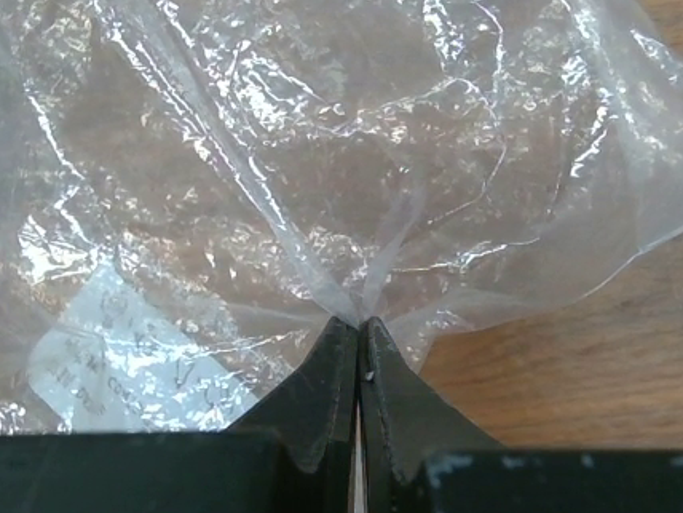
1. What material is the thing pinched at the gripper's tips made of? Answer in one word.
Plastic
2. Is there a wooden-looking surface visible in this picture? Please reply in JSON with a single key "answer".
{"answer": "yes"}
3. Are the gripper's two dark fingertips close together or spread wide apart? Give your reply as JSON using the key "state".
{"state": "close together"}
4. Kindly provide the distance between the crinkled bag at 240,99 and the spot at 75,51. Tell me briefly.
It's about 54 millimetres.
